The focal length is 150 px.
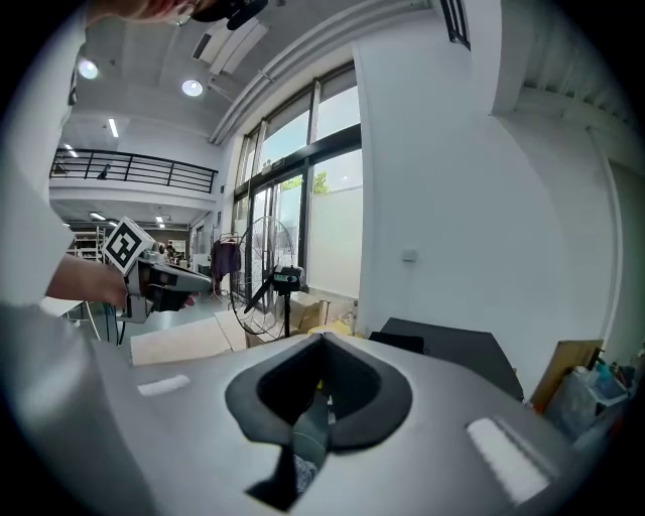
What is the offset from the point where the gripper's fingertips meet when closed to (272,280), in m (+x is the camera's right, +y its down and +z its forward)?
(-0.292, 0.073, 0.769)

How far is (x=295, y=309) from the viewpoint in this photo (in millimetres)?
1423

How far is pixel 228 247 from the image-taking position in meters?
2.73

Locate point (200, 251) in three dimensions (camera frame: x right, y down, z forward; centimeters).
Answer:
(-349.6, -23.3, 364.1)

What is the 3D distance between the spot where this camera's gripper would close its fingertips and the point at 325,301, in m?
1.49

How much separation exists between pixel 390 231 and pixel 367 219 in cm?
21.1

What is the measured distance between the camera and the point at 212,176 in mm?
3509

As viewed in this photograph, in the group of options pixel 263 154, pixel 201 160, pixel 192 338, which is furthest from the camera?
pixel 201 160

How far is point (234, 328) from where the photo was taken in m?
1.91

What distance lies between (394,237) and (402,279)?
0.996 ft

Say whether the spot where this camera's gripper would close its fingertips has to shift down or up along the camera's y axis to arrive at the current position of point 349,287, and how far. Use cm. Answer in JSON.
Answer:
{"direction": "down", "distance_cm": 23.7}

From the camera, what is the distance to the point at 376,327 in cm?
109.5

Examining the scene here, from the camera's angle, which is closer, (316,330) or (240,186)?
(316,330)

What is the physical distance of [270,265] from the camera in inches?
94.33

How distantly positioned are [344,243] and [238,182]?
3.24 meters

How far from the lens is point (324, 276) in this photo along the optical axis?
174.8cm

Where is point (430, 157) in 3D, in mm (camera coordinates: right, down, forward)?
(750, -708, 804)

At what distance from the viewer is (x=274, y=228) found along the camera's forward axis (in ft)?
7.63

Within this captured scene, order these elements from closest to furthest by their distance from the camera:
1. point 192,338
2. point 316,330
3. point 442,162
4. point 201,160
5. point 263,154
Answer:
point 442,162
point 316,330
point 192,338
point 263,154
point 201,160

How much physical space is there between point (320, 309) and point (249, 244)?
2.11 m

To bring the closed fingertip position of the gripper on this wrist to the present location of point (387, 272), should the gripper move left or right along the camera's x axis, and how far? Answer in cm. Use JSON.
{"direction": "right", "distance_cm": 47.8}

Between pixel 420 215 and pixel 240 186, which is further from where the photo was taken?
pixel 240 186

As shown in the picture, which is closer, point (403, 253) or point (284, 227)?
point (403, 253)

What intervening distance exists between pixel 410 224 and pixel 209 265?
400.9cm

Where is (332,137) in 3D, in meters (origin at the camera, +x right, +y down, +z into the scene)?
(0.110, -1.433, 1.498)

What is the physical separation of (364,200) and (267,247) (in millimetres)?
1802

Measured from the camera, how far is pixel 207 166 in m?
3.31
